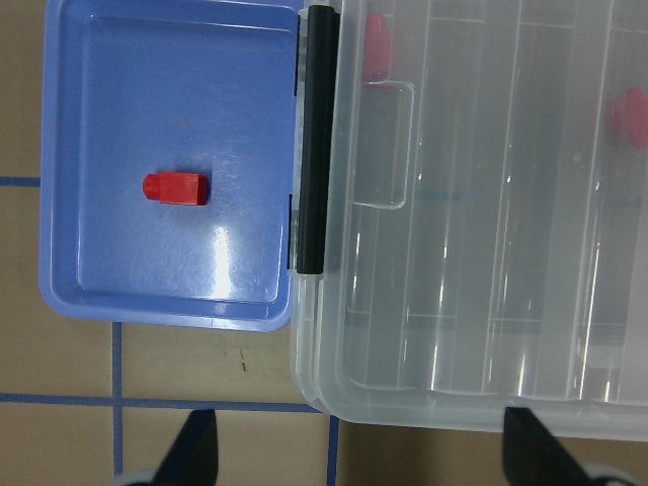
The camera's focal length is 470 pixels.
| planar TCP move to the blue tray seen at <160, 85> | 18 cm to the left; 19 cm up |
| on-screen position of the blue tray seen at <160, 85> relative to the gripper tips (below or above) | above |
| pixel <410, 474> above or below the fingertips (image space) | below |
